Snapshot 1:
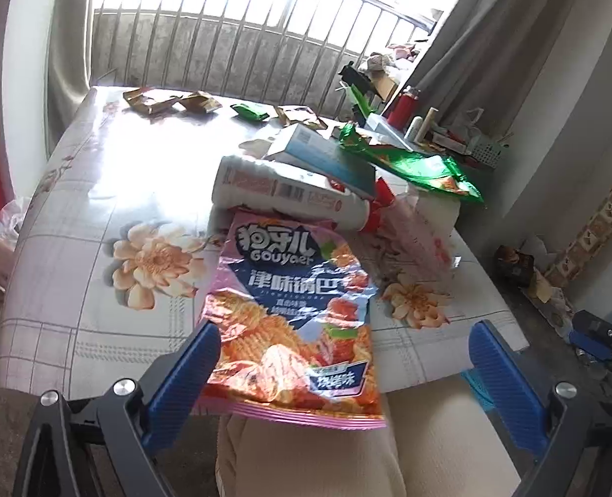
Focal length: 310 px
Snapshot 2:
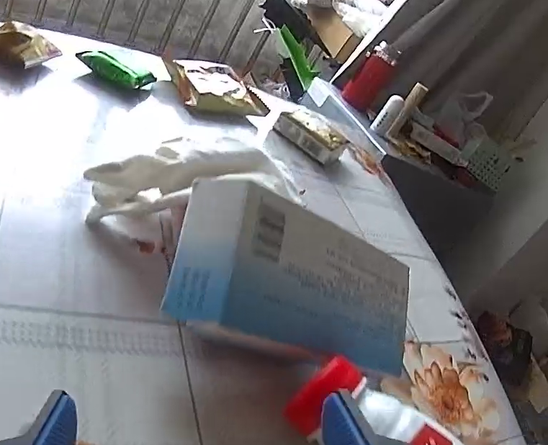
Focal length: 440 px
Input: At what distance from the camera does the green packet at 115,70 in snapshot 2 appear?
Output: It's 38.9 cm away.
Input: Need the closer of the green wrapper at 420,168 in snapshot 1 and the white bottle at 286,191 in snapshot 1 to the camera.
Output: The white bottle is nearer.
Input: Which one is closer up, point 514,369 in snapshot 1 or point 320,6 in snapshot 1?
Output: Point 514,369 in snapshot 1 is closest.
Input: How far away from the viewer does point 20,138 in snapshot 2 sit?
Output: About 27.4 cm from the camera.
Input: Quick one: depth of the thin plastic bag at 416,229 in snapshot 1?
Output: Roughly 36.9 cm from the viewpoint.
